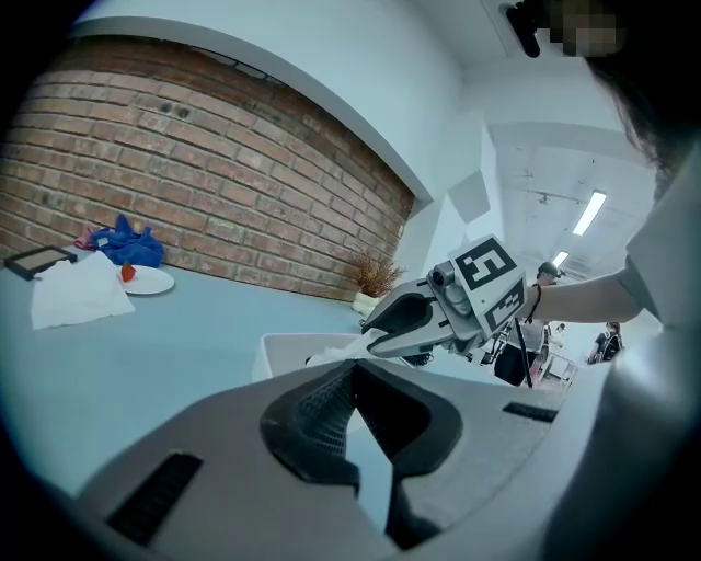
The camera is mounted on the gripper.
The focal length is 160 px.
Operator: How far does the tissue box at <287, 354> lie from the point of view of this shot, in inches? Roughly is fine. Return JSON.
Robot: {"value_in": 8}
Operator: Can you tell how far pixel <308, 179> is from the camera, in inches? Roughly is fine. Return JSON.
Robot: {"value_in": 21}
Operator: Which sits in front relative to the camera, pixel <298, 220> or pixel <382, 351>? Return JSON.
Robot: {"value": "pixel <382, 351>"}
